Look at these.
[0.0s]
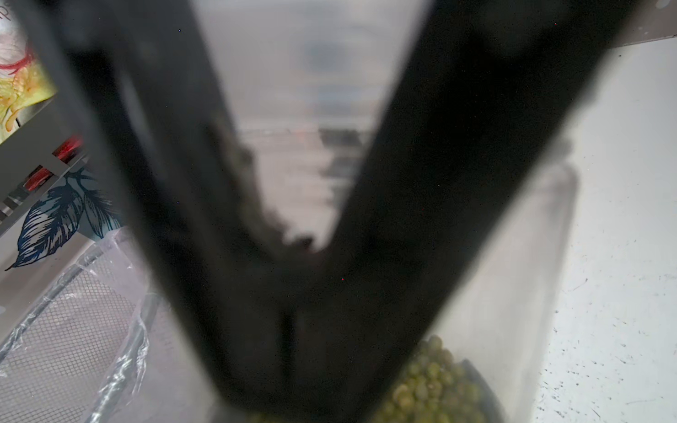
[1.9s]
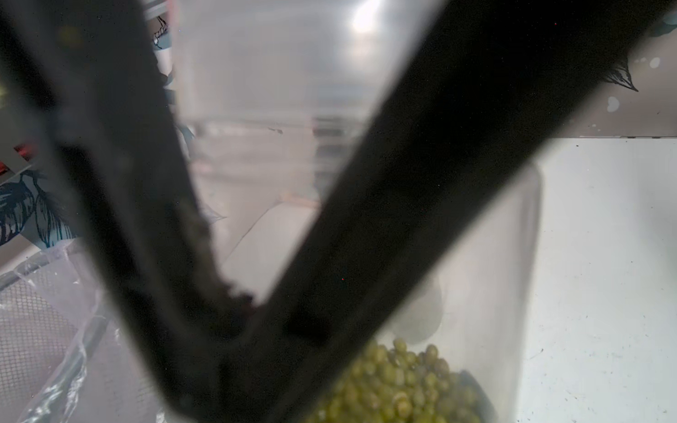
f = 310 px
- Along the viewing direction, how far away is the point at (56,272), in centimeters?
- approx. 28.3 centimeters
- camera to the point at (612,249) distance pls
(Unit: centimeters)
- approx. 37.1 centimeters
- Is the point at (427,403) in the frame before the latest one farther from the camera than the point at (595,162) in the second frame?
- no
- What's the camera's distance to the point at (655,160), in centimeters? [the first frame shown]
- approx. 34.6 centimeters
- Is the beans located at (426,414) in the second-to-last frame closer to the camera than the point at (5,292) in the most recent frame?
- yes
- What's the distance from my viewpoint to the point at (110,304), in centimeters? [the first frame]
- approx. 33.3 centimeters
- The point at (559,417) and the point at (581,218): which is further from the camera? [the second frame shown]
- the point at (581,218)
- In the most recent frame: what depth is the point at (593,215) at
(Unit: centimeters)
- approx. 40.9 centimeters
